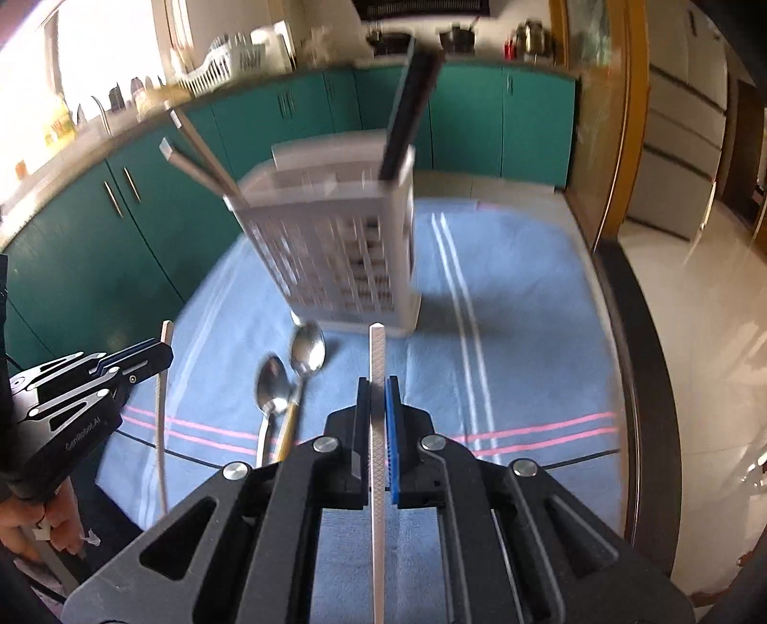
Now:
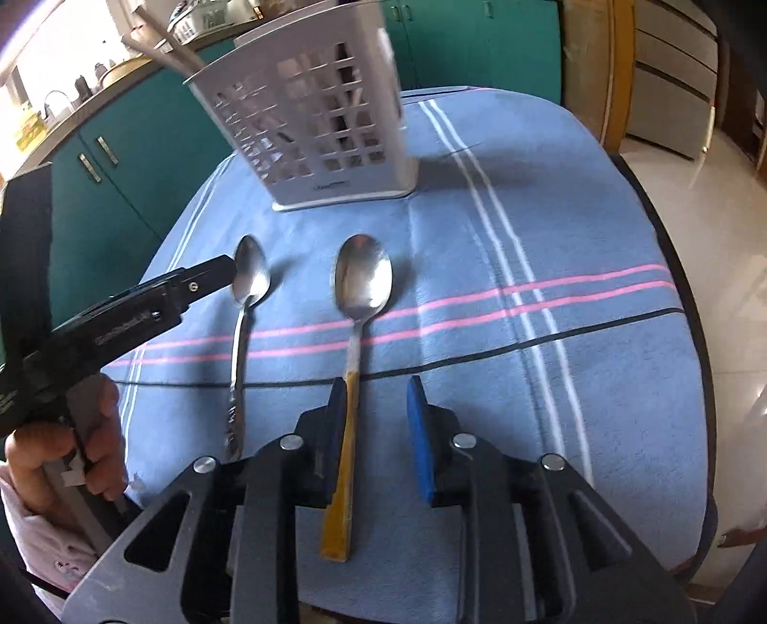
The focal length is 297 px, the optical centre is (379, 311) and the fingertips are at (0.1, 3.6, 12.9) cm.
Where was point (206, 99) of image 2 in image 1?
[243, 223]
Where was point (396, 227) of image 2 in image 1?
[395, 369]
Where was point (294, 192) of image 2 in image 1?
[312, 314]
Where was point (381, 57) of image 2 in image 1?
[402, 224]
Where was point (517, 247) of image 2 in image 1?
[487, 400]
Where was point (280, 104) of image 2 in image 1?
[310, 249]
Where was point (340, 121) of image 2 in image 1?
[361, 274]
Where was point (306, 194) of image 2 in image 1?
[323, 319]
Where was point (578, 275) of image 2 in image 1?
[530, 425]
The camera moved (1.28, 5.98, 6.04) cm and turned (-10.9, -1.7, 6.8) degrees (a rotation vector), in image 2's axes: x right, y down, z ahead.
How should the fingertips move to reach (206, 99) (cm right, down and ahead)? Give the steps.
In image 1: (243, 223)
Lens distortion: too large to triangulate
Depth ≈ 14.9 cm
Right of the camera ≈ -12.9 cm
Down from the camera ≈ -15.9 cm
From the fingertips = (right, down, depth) - fingertips = (-12.9, -15.9, 14.9) - (0.1, 3.6, 12.9) = (-13.0, -19.5, 2.0) cm
Would closing now pinch that exact spot? no
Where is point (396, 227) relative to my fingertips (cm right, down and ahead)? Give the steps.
In image 1: (395, 369)
Lens distortion: small
Corrected for the turn = (395, 369) rotated by (10.9, 1.7, -6.8) degrees = (407, 309)
Shift in y = 309 - 227 = 82 px
Pixels from centre = 309 - 311 = -2 px
Depth = (focal length * move down - pixels from centre * move ahead) / shift = (297 * 5.98 - (-2) * 6.04) / 82 = (1776.06 - (-12.08)) / 82 = 1788.14 / 82 = 21.8 cm
Right of the camera = (x - centre x) * depth / focal length = (396 - 379) * 21.8 / 297 = 1.2 cm
Down from the camera = (y - centre y) * depth / focal length = (227 - 311) * 21.8 / 297 = -6.2 cm
From the fingertips = (right, down, depth) - fingertips = (1.2, -6.2, 21.8) - (0.1, 3.6, 12.9) = (1.1, -9.8, 8.9) cm
Would closing now pinch that exact spot? no
